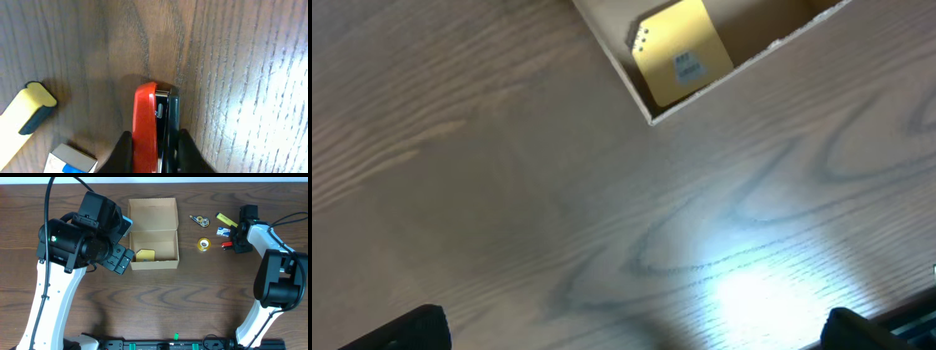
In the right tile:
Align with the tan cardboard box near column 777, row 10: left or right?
right

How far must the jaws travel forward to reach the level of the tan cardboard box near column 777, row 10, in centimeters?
34.5

